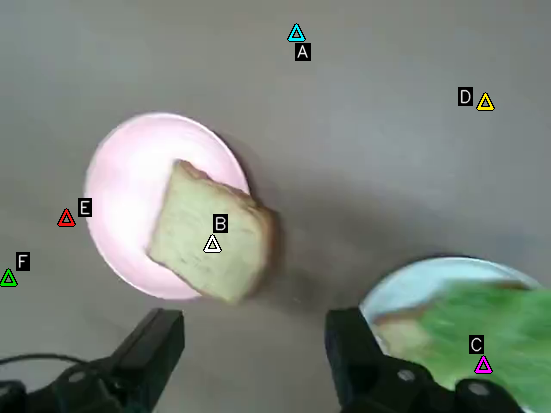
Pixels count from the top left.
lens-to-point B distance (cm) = 32.5
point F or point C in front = point C
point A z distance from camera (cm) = 32.6
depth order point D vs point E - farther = point E
